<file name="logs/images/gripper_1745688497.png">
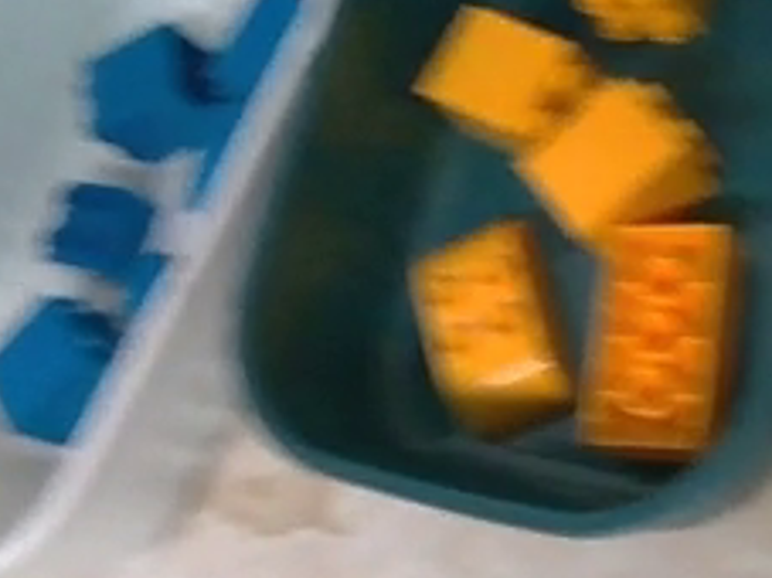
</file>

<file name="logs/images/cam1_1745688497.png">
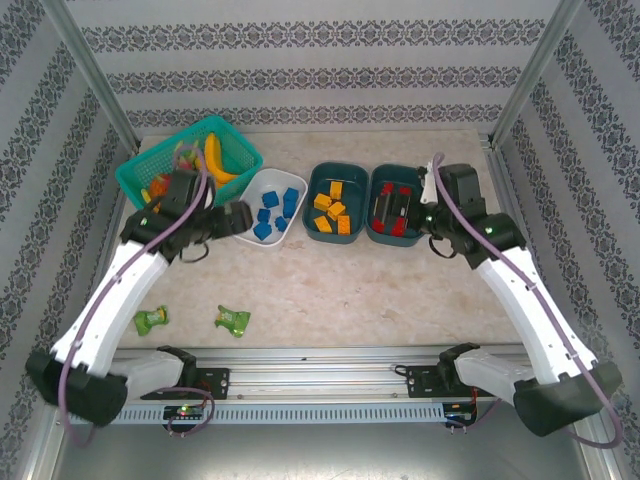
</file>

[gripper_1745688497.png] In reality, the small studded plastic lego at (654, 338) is 1.5 inches wide.
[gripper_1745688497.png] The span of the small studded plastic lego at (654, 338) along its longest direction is 2.6 inches.
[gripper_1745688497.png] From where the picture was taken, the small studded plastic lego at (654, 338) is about 14.6 inches away.
